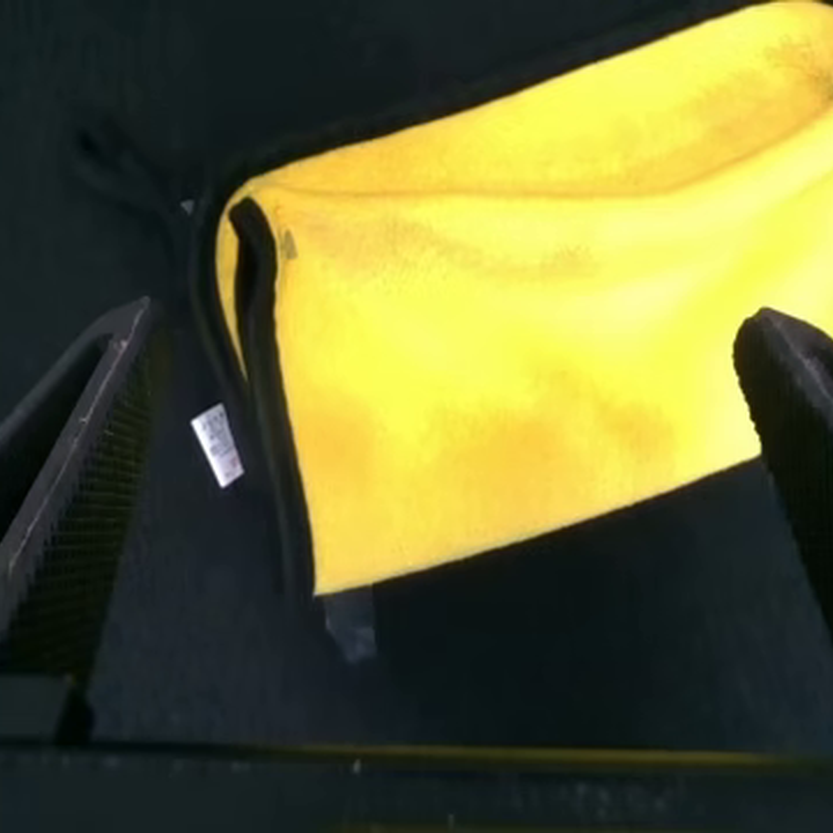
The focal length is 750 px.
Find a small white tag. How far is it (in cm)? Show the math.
Location: (218, 445)
Edge pixels: (205, 411), (236, 481)
Size in pixels = √((236 − 205)² + (481 − 411)²) = 77 px
Actual size ≈ 2.5 cm
Distance from the camera = focal length × actual size ÷ size in pixels = 750 × 2.5 ÷ 77 = 24.4 cm
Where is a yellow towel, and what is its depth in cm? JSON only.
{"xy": [561, 325], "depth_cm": 23.8}
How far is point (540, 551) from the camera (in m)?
0.26
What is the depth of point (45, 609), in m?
0.09
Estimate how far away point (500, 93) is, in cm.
25.2
